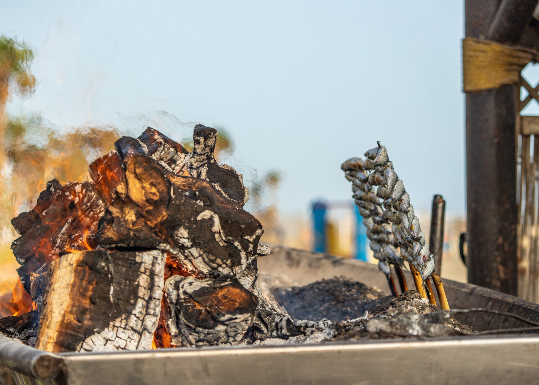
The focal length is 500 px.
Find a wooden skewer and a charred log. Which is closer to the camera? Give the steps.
Wooden skewer: at (440, 292), depth ≈ 116.6 cm
Charred log: at (179, 220), depth ≈ 104.9 cm
Compare the depths: 104.9 < 116.6
Closer: charred log
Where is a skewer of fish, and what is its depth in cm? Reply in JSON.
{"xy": [391, 219], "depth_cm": 126.3}
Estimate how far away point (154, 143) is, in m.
1.245
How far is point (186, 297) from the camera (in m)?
1.033
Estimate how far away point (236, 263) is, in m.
1.113
